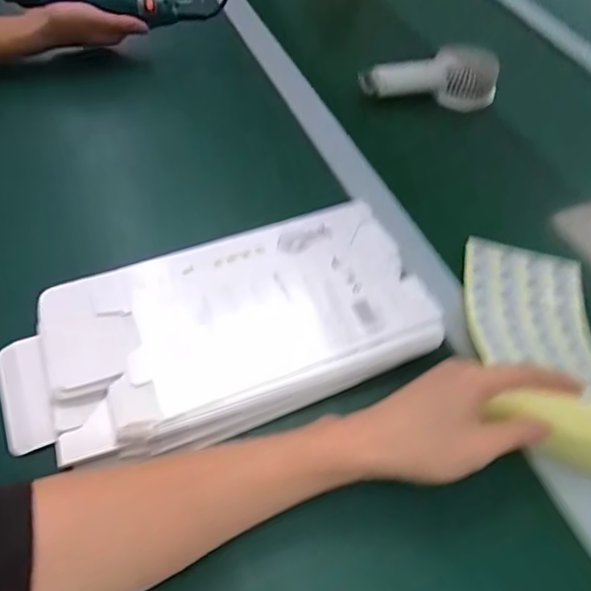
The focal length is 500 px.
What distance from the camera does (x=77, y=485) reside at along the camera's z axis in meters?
0.289

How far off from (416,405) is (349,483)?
65 mm

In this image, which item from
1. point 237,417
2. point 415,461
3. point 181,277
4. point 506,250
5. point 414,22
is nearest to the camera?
point 415,461

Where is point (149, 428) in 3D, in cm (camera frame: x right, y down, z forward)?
(-9.9, 9.0, 34.1)

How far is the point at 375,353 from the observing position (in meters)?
0.384

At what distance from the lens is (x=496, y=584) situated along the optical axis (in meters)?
0.314

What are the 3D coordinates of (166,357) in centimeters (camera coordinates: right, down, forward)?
(-9.4, 4.6, 36.8)

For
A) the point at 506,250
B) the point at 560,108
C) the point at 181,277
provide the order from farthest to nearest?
the point at 560,108, the point at 506,250, the point at 181,277

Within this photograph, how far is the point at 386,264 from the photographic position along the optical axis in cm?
43.0

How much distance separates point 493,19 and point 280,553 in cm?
179.4

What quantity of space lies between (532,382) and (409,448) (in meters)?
0.098

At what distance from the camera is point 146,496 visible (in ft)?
0.943

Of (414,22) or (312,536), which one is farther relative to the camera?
(414,22)

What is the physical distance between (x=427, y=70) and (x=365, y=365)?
0.405 metres

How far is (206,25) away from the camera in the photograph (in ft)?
2.009

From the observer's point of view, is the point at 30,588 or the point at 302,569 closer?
the point at 30,588

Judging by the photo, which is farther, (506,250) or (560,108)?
(560,108)

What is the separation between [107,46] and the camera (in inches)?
24.83

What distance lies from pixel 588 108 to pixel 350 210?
2080 millimetres

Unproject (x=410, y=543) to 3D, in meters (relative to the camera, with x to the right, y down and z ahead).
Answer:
(0.073, 0.157, 0.319)

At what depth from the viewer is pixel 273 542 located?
318 millimetres

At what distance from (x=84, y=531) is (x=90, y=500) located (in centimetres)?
1.6

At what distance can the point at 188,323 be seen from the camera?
1.272ft
